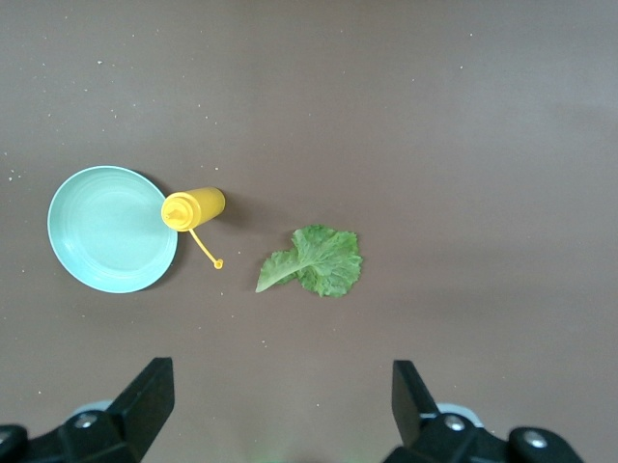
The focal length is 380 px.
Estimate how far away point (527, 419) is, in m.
0.657
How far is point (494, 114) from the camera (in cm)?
55.9
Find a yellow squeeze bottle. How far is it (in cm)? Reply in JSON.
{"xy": [185, 209], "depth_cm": 43.4}
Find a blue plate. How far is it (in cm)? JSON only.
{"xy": [110, 236], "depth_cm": 58.8}
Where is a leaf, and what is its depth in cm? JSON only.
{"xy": [324, 260], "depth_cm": 58.3}
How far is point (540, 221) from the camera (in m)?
0.590
